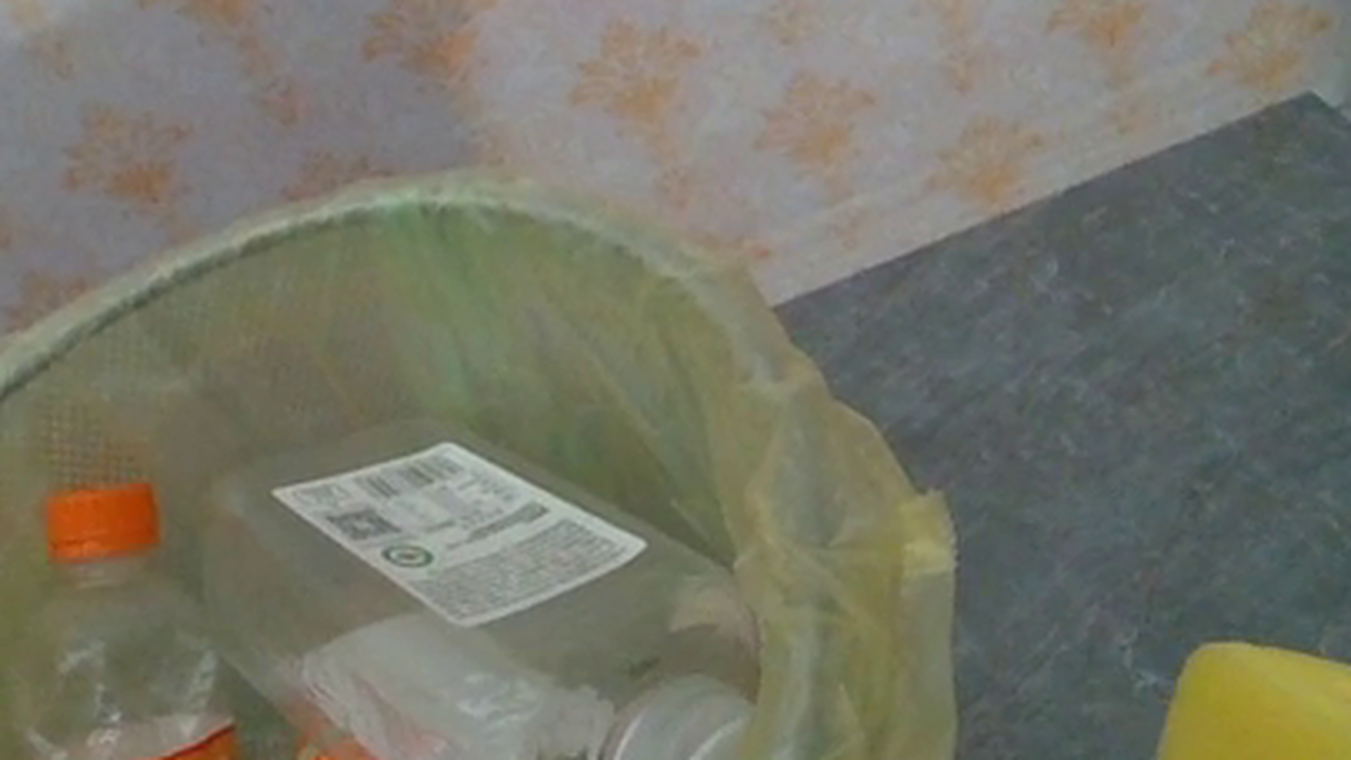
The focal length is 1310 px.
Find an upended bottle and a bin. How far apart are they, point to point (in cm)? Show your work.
Upended bottle: pixel (118, 681), depth ≈ 35.0 cm
Bin: pixel (525, 315), depth ≈ 35.4 cm
Difference across the image ≈ 14.8 cm
Depth difference = 35.4 − 35.0 = 0.4 cm
Total distance = √(difference across the image² + depth difference²) = √(14.8² + 0.4²) = 14.8 cm
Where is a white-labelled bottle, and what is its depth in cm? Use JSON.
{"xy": [505, 648], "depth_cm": 28.2}
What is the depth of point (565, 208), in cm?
32.6
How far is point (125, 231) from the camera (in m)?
0.58
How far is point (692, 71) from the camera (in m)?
0.58
